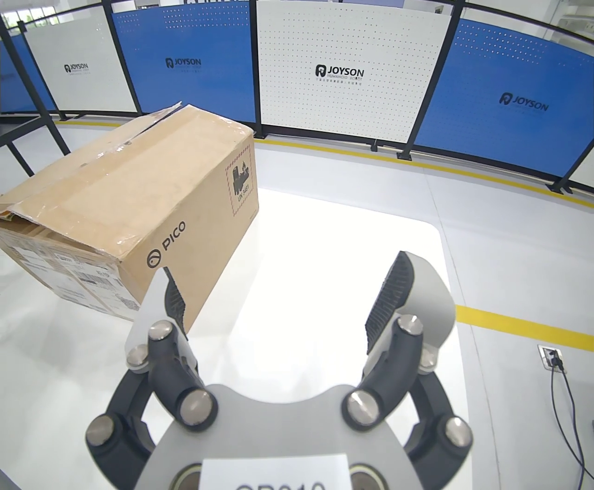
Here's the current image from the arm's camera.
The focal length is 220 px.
pixel (x=293, y=35) compared to pixel (x=396, y=135), nearer - Pixel (x=293, y=35).
farther item, pixel (x=188, y=286) vs pixel (x=394, y=379) - Pixel (x=188, y=286).
range to pixel (x=54, y=82) - 7.5 feet.
pixel (x=501, y=164) observed depth - 6.8 feet.
estimated depth of pixel (x=211, y=81) - 7.0 feet.
pixel (x=394, y=379)–pixel (x=293, y=35) distance - 8.1 feet.
